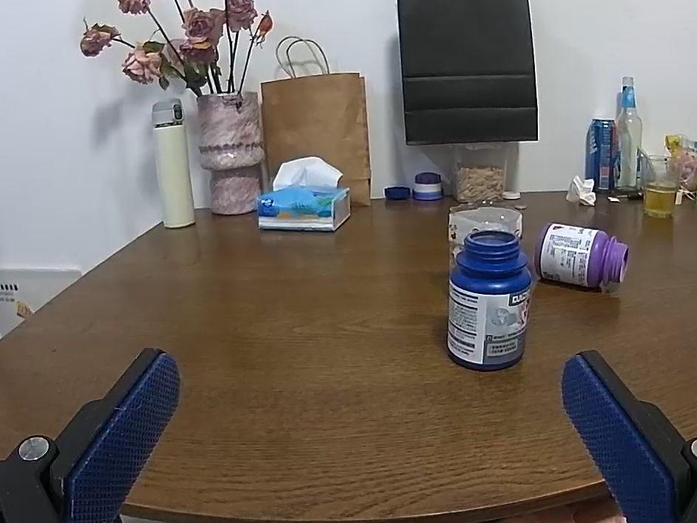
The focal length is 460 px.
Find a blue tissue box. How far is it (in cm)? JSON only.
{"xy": [292, 208], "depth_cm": 71.9}
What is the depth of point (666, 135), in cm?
92.3
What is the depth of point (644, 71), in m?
0.889
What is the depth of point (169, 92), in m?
0.894
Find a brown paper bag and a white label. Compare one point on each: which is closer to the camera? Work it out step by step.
Brown paper bag: at (312, 116), depth ≈ 87.3 cm
White label: at (484, 331), depth ≈ 31.7 cm
Comparison: 31.7 < 87.3
Closer to the camera: white label
